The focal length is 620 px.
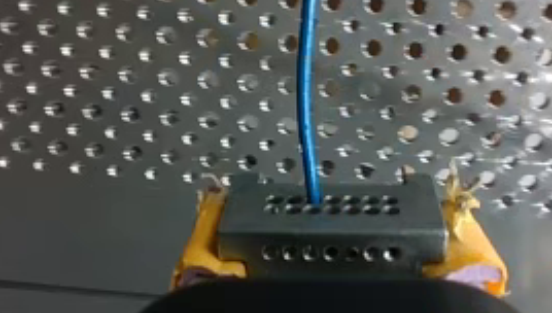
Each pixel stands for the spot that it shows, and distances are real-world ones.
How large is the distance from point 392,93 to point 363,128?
0.075 ft

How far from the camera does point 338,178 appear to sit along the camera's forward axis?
12.33 inches

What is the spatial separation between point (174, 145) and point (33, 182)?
0.265 feet

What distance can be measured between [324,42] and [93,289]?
18.7 cm

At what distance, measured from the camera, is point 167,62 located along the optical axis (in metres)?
0.314

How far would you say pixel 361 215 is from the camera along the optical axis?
0.119 meters

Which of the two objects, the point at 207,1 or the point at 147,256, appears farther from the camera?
the point at 147,256

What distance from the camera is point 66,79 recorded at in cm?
32.5

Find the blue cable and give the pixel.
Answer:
(309, 56)

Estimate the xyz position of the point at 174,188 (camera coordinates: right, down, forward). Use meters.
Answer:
(-0.053, 0.017, 0.329)

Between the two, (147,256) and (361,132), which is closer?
(361,132)

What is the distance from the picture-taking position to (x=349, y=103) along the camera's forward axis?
30.3cm

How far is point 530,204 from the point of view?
11.71 inches

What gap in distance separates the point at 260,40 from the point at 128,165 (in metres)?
0.096

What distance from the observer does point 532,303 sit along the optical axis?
308 millimetres

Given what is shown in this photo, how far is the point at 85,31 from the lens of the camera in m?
0.321

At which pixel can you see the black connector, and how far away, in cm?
[326, 219], 11.8 cm

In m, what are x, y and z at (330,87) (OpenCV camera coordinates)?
(0.027, -0.034, 0.304)

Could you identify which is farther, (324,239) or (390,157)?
(390,157)
